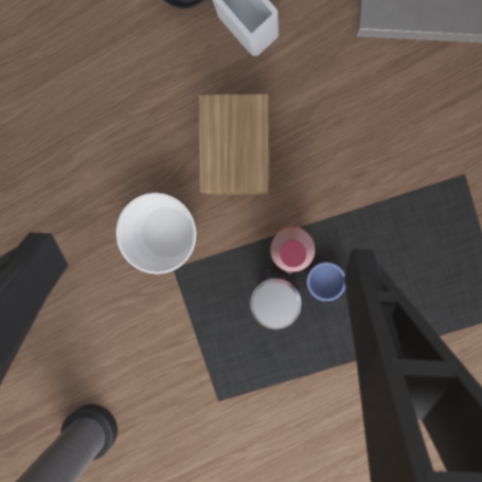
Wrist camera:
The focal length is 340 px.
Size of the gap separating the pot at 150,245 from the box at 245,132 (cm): 3.3 cm
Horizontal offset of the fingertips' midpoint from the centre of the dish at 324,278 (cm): 12.3 cm
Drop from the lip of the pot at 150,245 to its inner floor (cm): 4.8 cm
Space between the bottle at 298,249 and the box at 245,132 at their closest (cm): 5.8 cm
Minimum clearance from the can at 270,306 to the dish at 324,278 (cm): 1.4 cm
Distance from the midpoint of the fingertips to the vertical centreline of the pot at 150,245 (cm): 17.4 cm
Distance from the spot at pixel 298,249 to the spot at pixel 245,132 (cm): 21.1 cm
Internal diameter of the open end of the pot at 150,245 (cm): 11.6 cm
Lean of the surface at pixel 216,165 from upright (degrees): 90 deg
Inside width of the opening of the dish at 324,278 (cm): 5.4 cm
